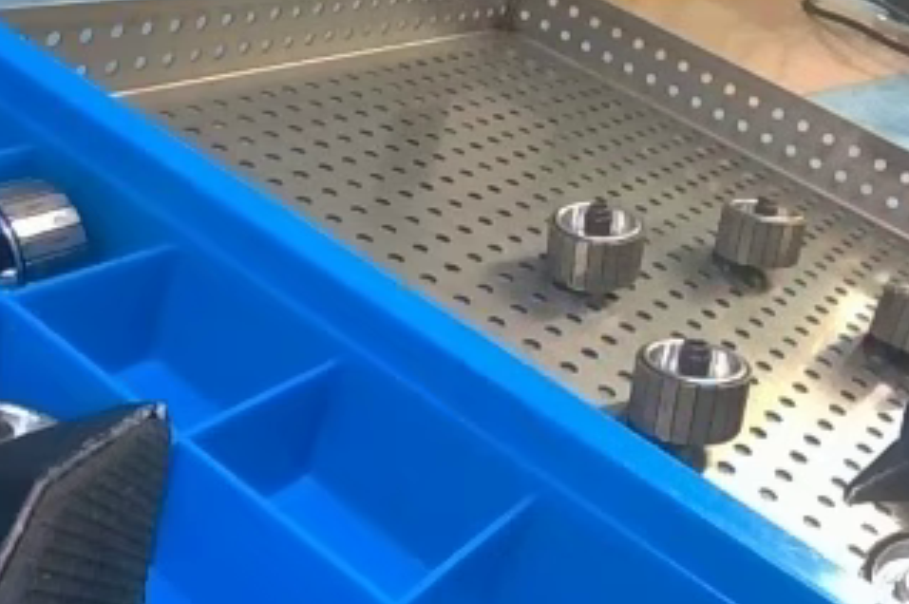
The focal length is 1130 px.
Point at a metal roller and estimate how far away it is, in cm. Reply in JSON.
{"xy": [688, 388], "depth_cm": 33.9}
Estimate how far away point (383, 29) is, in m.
0.582
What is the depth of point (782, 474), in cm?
36.0
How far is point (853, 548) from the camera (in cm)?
33.6
